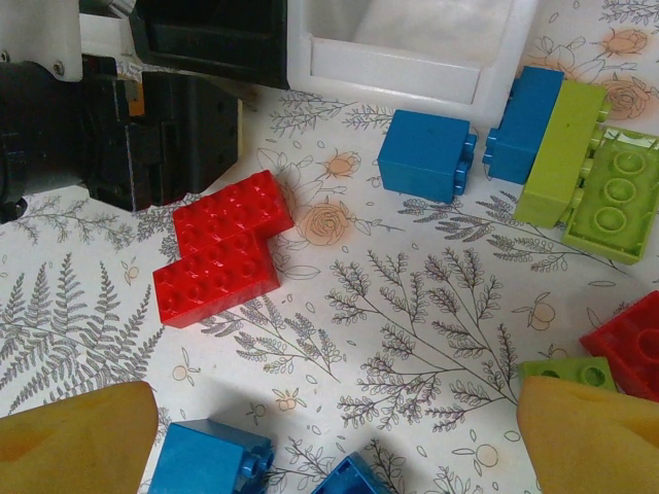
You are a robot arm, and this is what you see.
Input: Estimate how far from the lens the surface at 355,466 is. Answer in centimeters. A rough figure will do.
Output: Approx. 16 cm.
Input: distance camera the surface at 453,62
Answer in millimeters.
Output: Approx. 199 mm.
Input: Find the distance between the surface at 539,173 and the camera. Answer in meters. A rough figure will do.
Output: Approx. 0.18 m.
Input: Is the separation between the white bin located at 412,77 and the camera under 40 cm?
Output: Yes.
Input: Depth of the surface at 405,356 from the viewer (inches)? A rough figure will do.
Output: Approx. 8 in.
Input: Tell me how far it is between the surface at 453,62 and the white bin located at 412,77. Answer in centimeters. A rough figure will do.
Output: Approx. 2 cm.
